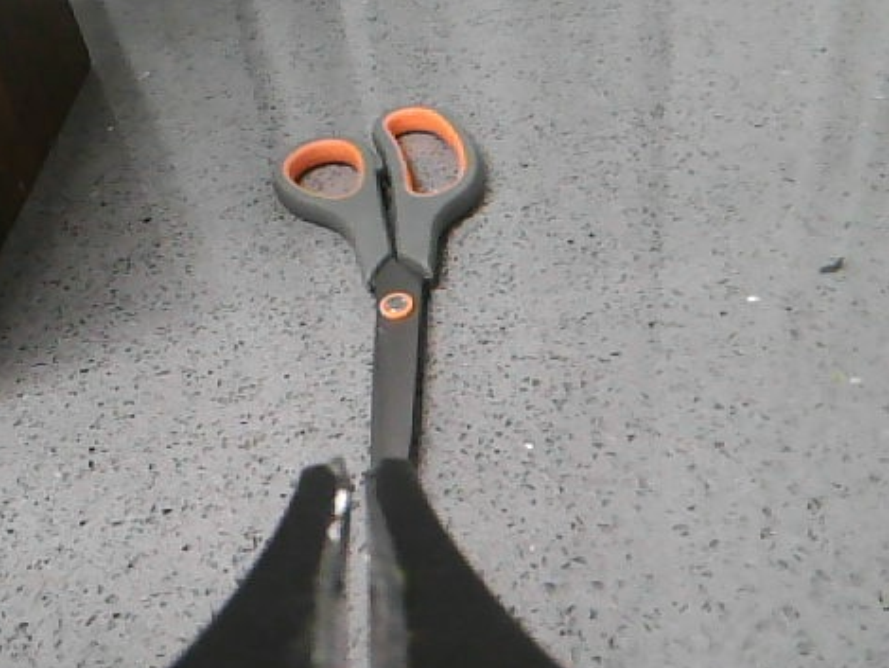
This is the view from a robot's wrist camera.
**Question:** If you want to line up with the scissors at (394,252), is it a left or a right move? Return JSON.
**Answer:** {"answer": "right"}

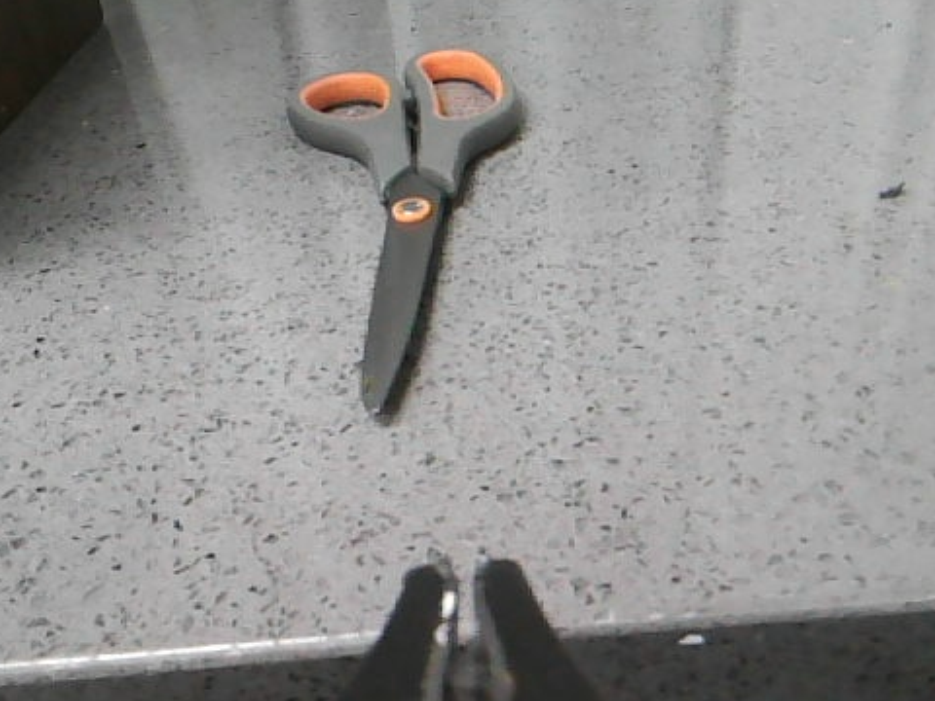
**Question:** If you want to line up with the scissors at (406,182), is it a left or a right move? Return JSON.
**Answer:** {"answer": "left"}

